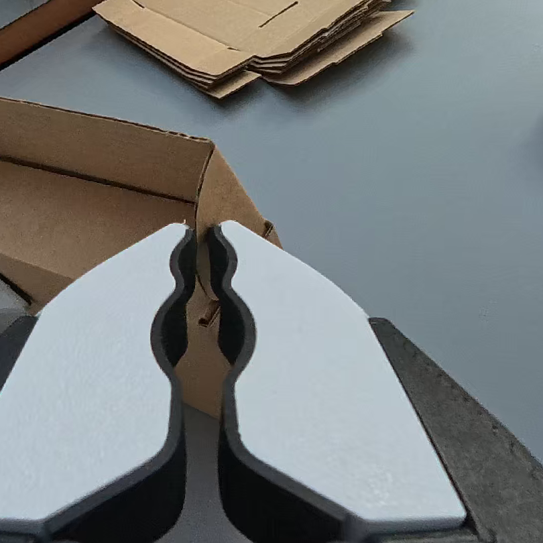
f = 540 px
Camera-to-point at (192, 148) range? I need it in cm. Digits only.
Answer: 14.7
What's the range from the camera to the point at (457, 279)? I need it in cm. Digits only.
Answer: 26.3
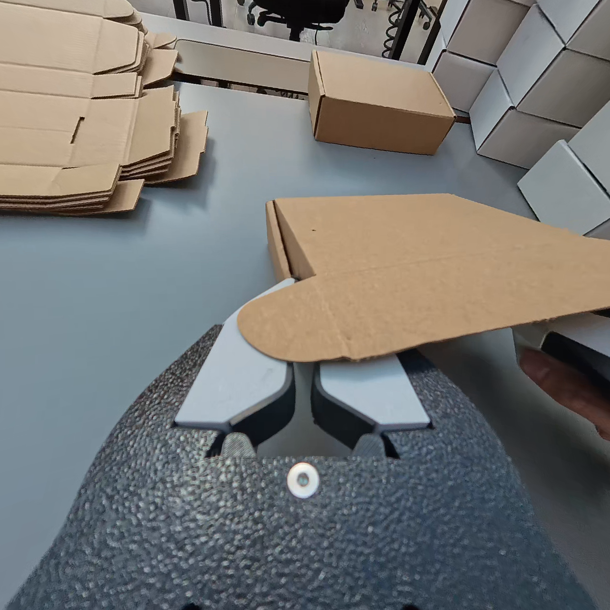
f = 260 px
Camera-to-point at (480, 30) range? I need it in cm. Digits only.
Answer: 31.4
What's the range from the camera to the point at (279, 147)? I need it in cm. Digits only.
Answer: 27.3
